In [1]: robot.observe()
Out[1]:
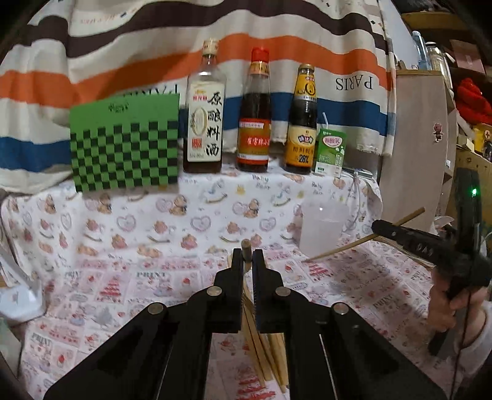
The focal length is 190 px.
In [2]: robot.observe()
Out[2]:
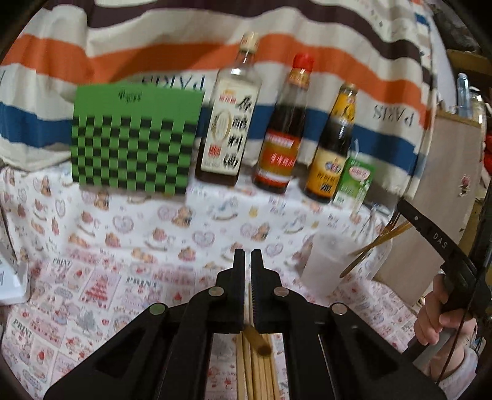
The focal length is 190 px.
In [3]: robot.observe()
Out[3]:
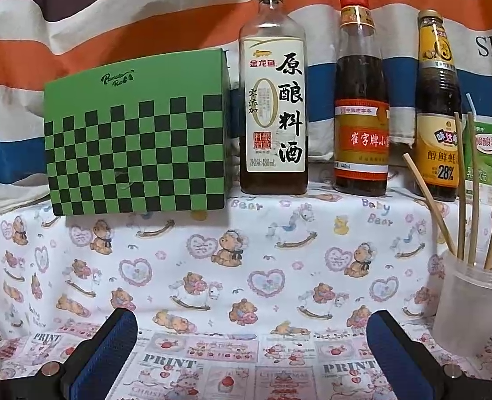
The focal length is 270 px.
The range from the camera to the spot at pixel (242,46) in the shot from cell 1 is 0.27 metres.
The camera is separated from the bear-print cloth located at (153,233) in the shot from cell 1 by 0.30 metres.
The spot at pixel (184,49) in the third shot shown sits 0.33 metres from the camera.
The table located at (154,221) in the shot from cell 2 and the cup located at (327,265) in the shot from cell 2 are 0.29 metres apart.
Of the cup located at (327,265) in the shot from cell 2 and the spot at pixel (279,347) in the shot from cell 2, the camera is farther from the cup located at (327,265) in the shot from cell 2.
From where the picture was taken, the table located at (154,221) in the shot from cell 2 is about 0.26 metres away.
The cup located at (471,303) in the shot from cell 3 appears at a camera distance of 0.18 metres.
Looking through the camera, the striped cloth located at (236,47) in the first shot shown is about 0.27 metres away.
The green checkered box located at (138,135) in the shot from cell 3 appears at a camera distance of 0.21 metres.
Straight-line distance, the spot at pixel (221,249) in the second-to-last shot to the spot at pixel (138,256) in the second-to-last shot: 0.15 metres.
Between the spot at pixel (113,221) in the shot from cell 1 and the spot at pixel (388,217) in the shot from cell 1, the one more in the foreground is the spot at pixel (113,221) in the shot from cell 1.
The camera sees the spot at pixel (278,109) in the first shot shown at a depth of 0.36 metres.
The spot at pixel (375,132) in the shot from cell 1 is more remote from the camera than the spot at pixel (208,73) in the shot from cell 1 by 0.07 metres.
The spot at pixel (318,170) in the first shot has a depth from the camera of 0.42 metres.
